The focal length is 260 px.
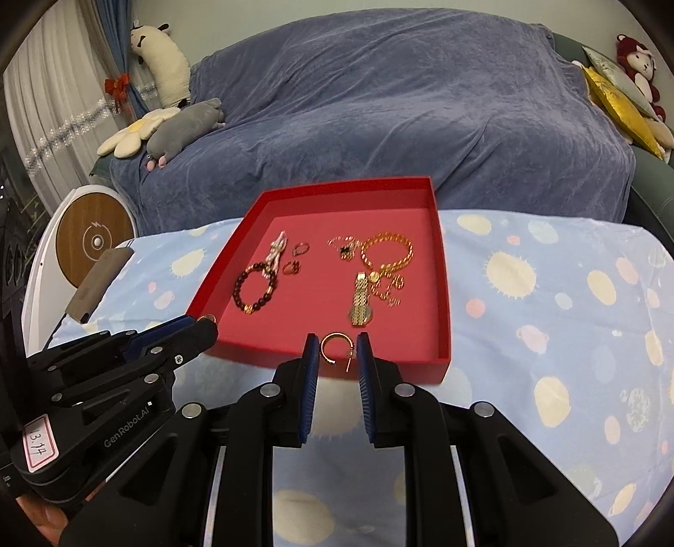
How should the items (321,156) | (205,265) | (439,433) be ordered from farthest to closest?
(321,156) → (205,265) → (439,433)

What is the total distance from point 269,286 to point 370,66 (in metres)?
1.018

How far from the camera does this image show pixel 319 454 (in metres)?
0.165

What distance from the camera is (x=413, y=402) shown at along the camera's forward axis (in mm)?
70

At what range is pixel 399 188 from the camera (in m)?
0.318

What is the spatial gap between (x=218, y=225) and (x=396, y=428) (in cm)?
43.4

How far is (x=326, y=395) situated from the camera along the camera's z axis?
0.653 ft

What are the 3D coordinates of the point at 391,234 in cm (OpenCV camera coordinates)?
(6.4, -4.5, 30.0)

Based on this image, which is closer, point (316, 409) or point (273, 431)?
point (273, 431)

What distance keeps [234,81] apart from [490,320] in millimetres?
1530

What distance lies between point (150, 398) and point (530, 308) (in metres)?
0.296

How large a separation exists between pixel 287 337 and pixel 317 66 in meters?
1.115

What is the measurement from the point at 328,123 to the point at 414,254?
62.3 centimetres

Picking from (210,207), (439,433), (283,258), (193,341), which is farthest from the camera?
(210,207)

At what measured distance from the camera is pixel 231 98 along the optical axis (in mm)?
1081

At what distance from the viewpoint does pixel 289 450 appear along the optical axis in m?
0.171

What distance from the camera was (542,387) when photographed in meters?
0.152

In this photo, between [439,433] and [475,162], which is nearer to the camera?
[439,433]

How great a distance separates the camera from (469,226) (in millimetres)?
301

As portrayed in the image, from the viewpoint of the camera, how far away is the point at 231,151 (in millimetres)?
781

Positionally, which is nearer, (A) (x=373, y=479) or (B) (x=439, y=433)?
(B) (x=439, y=433)

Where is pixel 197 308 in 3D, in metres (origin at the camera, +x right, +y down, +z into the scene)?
(-0.145, 0.037, 0.242)

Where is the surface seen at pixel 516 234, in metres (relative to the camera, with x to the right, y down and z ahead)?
(0.229, -0.050, 0.274)
